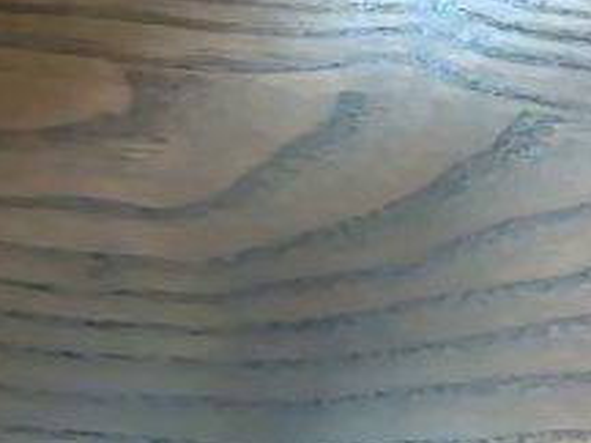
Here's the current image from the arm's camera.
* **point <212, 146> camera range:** 15.3 centimeters
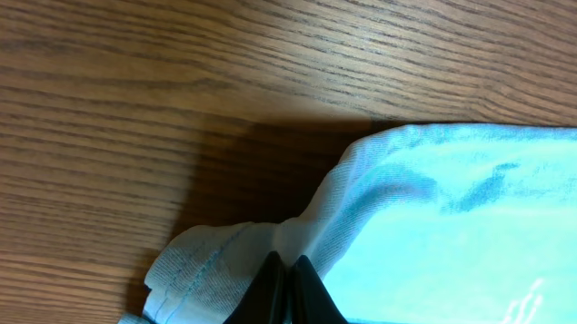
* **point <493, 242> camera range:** 17.8 centimeters
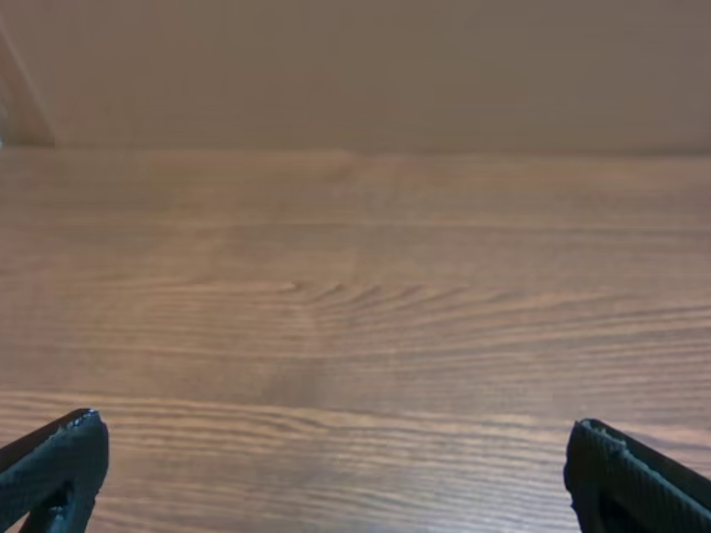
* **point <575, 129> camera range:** 56.3 centimeters
